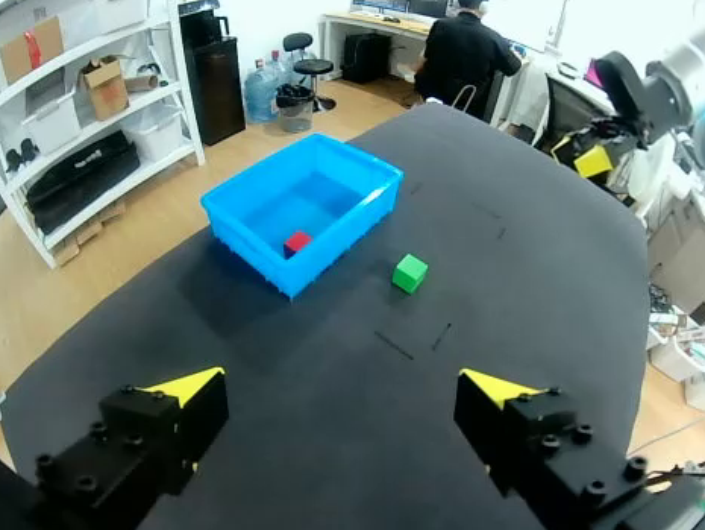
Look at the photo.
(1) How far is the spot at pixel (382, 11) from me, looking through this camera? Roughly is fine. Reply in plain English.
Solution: The spot at pixel (382, 11) sits 223 centimeters from the camera.
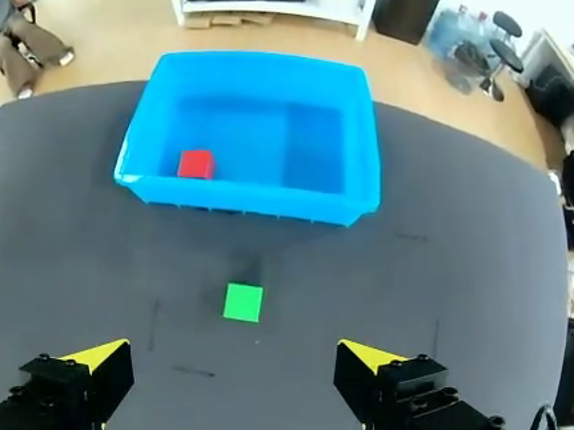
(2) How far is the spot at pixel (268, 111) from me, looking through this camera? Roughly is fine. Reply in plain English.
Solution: The spot at pixel (268, 111) sits 32 centimeters from the camera.
